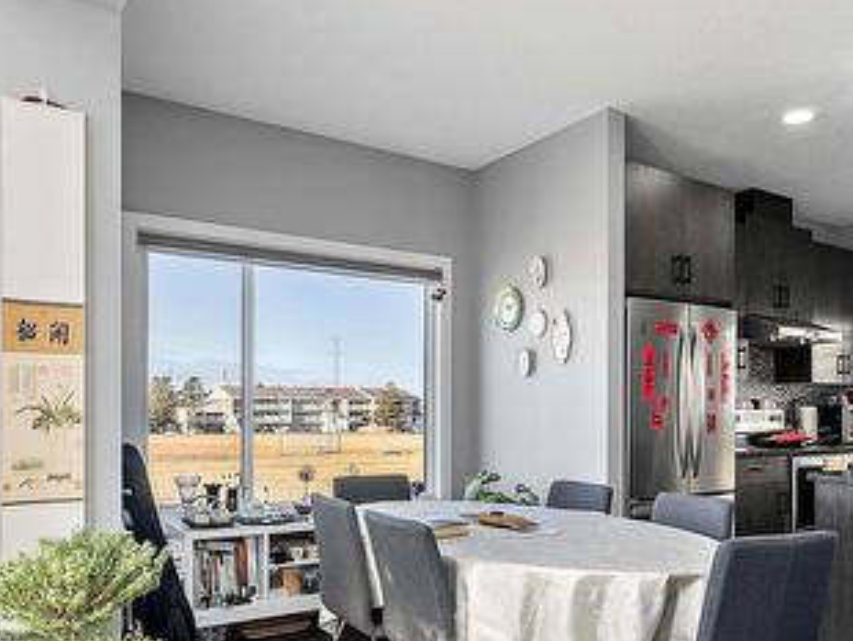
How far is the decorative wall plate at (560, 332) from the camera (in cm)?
422.7
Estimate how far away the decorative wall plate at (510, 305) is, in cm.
458.8
